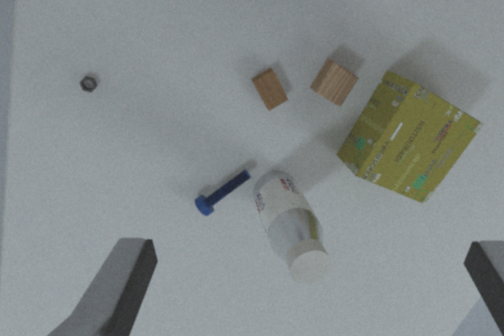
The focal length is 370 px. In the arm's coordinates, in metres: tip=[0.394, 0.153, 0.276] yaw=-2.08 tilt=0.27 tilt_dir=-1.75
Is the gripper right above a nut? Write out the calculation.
Nut: at (86, 88)
Spot straight below the gripper: (232, 91)
Error right in the image ≈ -0.105 m
Error up in the image ≈ 0.009 m
Image right, in the arm's axes = (cos(yaw), sin(yaw)) = (cos(-2.08), sin(-2.08)) = (-0.487, -0.873)
Image up, in the arm's axes = (-sin(yaw), cos(yaw)) = (0.873, -0.487)
Move = error right × image right + error up × image up = -0.105 × (-0.487, -0.873) + 0.009 × (0.873, -0.487) = (0.059, 0.087) m
Goal = tip + move = (0.394, 0.153) + (0.059, 0.087) = (0.453, 0.240) m
Length of the move = √(0.059² + 0.087²) = 0.105 m
Lined up (within 0.02 m)? 0.105 ≥ 0.02, so no
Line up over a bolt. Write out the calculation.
Bolt: at (220, 193)
Spot straight below the gripper: (232, 91)
Error right in the image ≈ -0.018 m
Error up in the image ≈ -0.085 m
Image right, in the arm's axes = (cos(yaw), sin(yaw)) = (cos(-2.08), sin(-2.08)) = (-0.487, -0.873)
Image up, in the arm's axes = (-sin(yaw), cos(yaw)) = (0.873, -0.487)
Move = error right × image right + error up × image up = -0.018 × (-0.487, -0.873) + (-0.085) × (0.873, -0.487) = (-0.065, 0.057) m
Goal = tip + move = (0.394, 0.153) + (-0.065, 0.057) = (0.329, 0.210) m
Length of the move = √((-0.065)² + 0.057²) = 0.086 m
Lined up already (within 0.02 m)? 0.086 ≥ 0.02, so no
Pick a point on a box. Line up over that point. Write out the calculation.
Box: at (407, 139)
Spot straight below the gripper: (232, 91)
Error right in the image ≈ 0.136 m
Error up in the image ≈ -0.035 m
Image right, in the arm's axes = (cos(yaw), sin(yaw)) = (cos(-2.08), sin(-2.08)) = (-0.487, -0.873)
Image up, in the arm's axes = (-sin(yaw), cos(yaw)) = (0.873, -0.487)
Move = error right × image right + error up × image up = 0.136 × (-0.487, -0.873) + (-0.035) × (0.873, -0.487) = (-0.097, -0.102) m
Goal = tip + move = (0.394, 0.153) + (-0.097, -0.102) = (0.297, 0.051) m
Length of the move = √((-0.097)² + (-0.102)²) = 0.141 m
Lined up already (within 0.02 m)? 0.141 ≥ 0.02, so no
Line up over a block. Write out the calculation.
Block: at (270, 89)
Spot straight below the gripper: (232, 91)
Error right in the image ≈ 0.028 m
Error up in the image ≈ 0.003 m
Image right, in the arm's axes = (cos(yaw), sin(yaw)) = (cos(-2.08), sin(-2.08)) = (-0.487, -0.873)
Image up, in the arm's axes = (-sin(yaw), cos(yaw)) = (0.873, -0.487)
Move = error right × image right + error up × image up = 0.028 × (-0.487, -0.873) + 0.003 × (0.873, -0.487) = (-0.011, -0.026) m
Goal = tip + move = (0.394, 0.153) + (-0.011, -0.026) = (0.383, 0.127) m
Length of the move = √((-0.011)² + (-0.026)²) = 0.028 m
Lined up already (within 0.02 m)? 0.028 ≥ 0.02, so no
